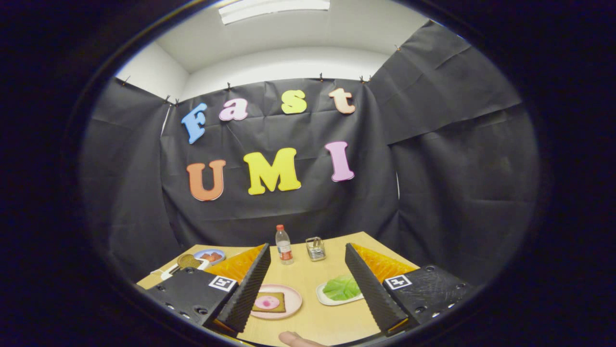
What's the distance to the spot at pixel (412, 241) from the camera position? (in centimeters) It's 87.0cm away.
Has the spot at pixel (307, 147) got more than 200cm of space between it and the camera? No
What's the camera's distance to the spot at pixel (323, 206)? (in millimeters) I'd estimate 1014mm.
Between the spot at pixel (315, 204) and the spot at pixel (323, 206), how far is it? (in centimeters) The distance is about 5.7cm.
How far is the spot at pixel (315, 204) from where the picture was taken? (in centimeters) It's roughly 100.5cm from the lens.
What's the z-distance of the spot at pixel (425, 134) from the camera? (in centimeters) It's 71.6cm away.
